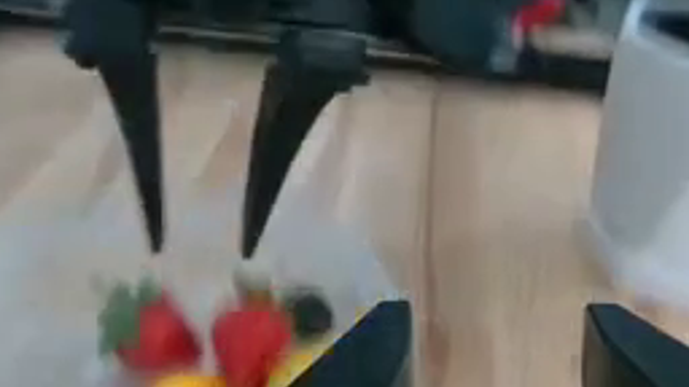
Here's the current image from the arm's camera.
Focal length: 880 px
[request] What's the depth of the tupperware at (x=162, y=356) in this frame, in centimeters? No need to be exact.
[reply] Estimated at 37 cm.
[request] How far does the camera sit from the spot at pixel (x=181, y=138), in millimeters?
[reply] I'd say 598 mm.
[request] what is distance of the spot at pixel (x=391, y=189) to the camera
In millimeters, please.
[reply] 550 mm, roughly.
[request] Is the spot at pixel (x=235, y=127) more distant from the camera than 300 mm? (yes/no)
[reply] Yes
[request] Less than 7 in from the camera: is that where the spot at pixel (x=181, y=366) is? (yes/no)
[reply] No
